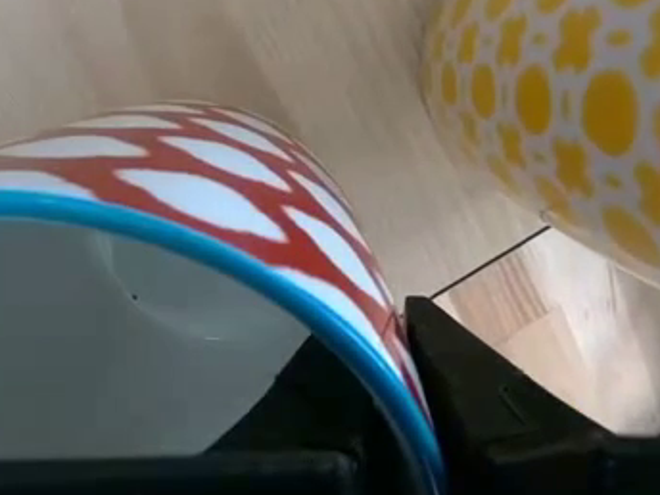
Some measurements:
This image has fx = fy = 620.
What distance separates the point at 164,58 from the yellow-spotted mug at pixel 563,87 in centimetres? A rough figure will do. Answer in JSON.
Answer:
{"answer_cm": 10}
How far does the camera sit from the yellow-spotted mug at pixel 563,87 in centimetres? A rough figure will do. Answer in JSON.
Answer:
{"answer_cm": 10}
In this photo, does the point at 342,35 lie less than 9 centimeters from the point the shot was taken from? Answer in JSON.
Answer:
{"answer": false}
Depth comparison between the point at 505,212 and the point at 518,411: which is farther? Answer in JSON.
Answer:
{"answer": "point at 505,212"}
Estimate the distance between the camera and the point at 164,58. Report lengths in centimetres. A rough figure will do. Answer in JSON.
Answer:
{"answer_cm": 16}
